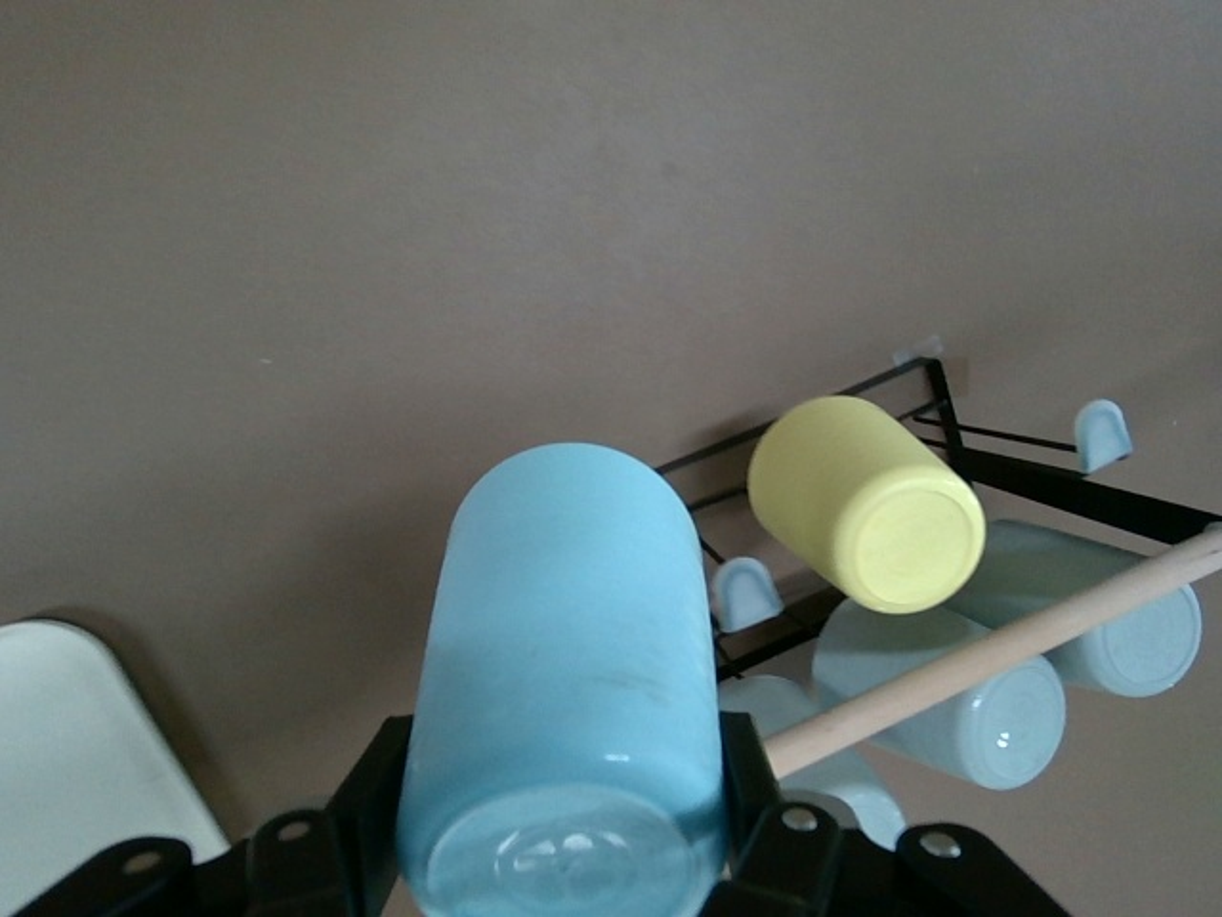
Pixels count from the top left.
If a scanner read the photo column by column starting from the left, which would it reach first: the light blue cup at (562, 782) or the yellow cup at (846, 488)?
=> the light blue cup
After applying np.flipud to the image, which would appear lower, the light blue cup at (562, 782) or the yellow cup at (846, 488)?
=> the yellow cup
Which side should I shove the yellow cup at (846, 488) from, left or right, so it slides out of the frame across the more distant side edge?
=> right
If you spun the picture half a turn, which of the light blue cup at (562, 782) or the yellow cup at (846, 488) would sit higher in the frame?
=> the light blue cup
